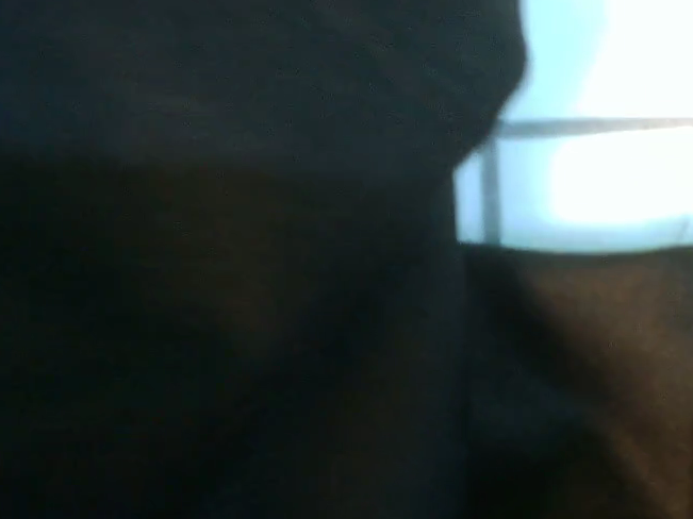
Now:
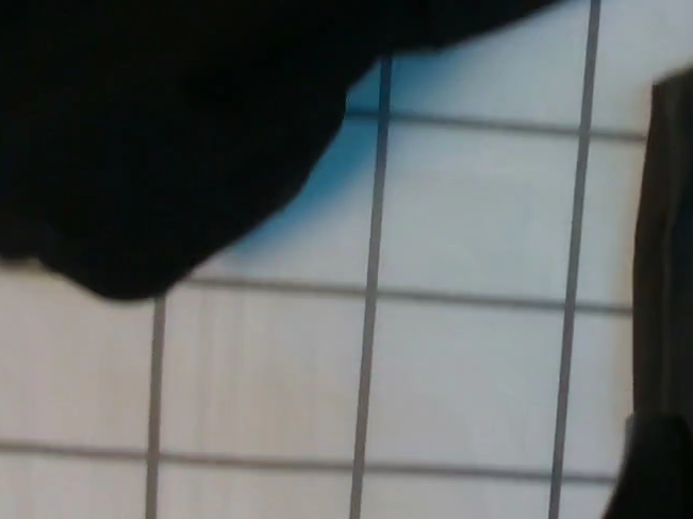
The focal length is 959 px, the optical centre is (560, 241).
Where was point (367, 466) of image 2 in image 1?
out of view
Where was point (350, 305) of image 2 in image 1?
out of view
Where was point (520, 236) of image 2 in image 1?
out of view
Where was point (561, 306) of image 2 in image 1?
out of view
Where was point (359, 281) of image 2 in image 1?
out of view
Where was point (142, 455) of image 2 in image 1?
out of view
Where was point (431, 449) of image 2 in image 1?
out of view
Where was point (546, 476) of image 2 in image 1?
out of view
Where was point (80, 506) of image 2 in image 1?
out of view
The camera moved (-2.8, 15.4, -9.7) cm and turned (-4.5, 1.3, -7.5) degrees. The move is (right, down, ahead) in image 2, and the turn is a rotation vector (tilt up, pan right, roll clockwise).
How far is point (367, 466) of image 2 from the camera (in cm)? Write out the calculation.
Same point in image 1: out of view, so can't triangulate
Estimated depth ≈ 23.0 cm
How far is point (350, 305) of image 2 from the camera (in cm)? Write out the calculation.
Same point in image 1: out of view, so can't triangulate
Estimated depth ≈ 22.7 cm
